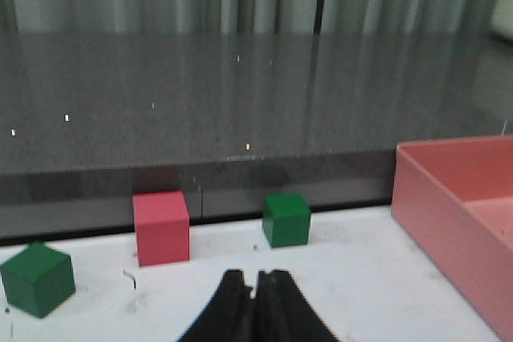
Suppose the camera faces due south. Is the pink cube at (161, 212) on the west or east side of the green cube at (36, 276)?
west
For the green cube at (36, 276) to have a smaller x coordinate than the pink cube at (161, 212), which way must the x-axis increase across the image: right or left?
right
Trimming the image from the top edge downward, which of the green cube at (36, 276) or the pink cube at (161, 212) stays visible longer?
the green cube
